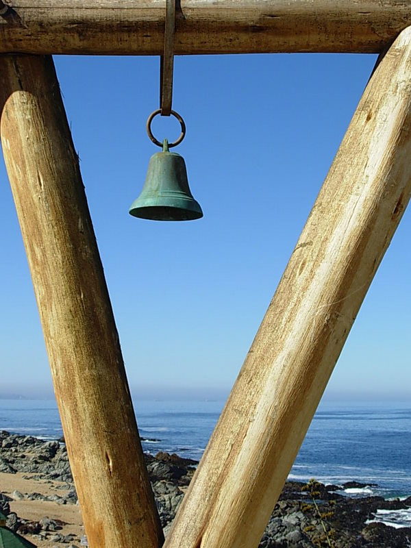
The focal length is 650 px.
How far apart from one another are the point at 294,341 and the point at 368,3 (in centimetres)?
111

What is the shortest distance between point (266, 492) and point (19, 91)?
143cm

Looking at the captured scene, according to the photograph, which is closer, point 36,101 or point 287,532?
point 36,101

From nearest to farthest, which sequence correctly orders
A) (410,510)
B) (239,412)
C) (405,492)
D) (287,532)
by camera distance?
(239,412) → (287,532) → (410,510) → (405,492)

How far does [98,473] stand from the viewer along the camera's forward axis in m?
1.91

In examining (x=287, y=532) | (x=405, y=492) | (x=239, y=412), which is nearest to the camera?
(x=239, y=412)

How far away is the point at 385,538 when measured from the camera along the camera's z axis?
34.1 feet

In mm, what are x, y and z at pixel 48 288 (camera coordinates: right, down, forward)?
(-476, 45, 1983)

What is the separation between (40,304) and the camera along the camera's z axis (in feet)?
6.56

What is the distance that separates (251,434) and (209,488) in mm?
192

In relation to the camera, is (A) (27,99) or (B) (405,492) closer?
(A) (27,99)

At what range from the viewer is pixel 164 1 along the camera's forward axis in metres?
2.06

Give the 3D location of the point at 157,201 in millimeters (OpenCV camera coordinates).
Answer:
(-184, -275, 2496)

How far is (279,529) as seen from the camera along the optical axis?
8641 mm

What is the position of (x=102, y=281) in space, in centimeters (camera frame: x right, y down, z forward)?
(-32, 2, 203)

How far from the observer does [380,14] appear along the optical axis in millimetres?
2080

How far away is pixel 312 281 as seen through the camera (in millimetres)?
1910

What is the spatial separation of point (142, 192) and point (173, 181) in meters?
0.14

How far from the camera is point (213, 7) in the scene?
208cm

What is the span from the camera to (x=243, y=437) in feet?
6.09

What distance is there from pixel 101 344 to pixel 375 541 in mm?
9351

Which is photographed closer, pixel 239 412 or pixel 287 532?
pixel 239 412

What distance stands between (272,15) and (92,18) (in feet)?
1.87
